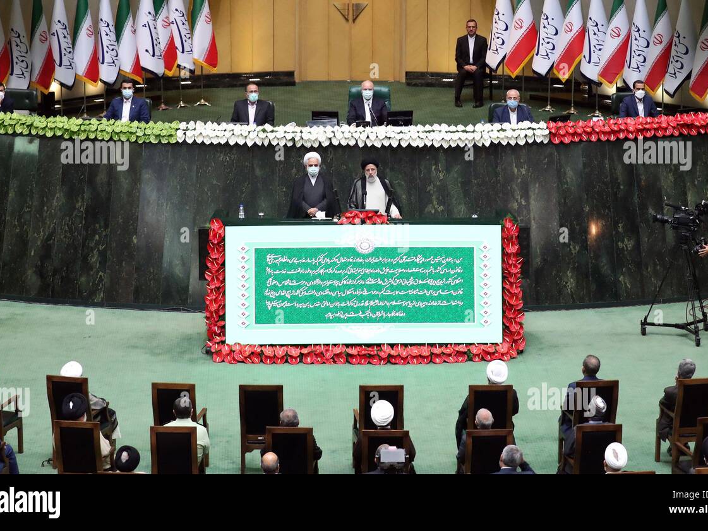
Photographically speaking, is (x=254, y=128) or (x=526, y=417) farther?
(x=254, y=128)

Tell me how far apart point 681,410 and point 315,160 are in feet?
19.1

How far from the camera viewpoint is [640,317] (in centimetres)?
1439

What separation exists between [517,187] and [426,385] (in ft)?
12.2

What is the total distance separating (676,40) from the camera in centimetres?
2126

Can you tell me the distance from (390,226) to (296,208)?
160 centimetres

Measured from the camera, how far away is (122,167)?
47.9 ft

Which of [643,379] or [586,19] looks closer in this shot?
[643,379]

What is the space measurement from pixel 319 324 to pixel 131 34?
37.2ft

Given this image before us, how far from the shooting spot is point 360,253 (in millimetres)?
12626

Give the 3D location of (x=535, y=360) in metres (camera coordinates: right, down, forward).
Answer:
(1.94, 1.01, 12.72)

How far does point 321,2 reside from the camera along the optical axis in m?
25.0

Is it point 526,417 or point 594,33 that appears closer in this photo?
point 526,417

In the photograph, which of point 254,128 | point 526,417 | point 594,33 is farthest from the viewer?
point 594,33

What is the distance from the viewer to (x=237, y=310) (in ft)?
41.4

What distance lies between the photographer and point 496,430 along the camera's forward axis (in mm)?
8491

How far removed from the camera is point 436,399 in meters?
11.5

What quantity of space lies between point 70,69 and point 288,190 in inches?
348

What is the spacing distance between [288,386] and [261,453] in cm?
279

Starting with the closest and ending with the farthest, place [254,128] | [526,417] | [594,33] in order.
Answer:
1. [526,417]
2. [254,128]
3. [594,33]

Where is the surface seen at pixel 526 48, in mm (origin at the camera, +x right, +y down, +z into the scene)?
(3231, -4071, 22290)

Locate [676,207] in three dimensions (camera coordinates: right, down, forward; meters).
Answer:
(3.64, -0.66, 13.41)

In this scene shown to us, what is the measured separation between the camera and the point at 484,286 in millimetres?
12610
